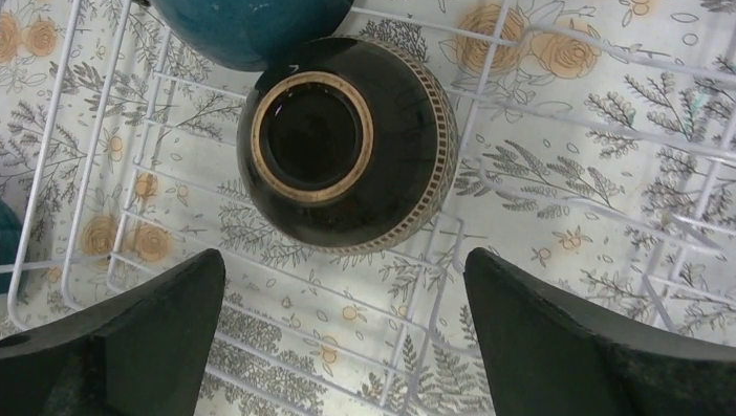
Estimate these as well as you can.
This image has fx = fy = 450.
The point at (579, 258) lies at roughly 245 mm from the camera.
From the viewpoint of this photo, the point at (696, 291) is 233 mm away.
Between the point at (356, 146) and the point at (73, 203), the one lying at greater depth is the point at (73, 203).
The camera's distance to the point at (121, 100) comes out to 306 mm.
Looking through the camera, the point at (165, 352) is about 102 mm away.
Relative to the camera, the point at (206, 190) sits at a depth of 292 mm.
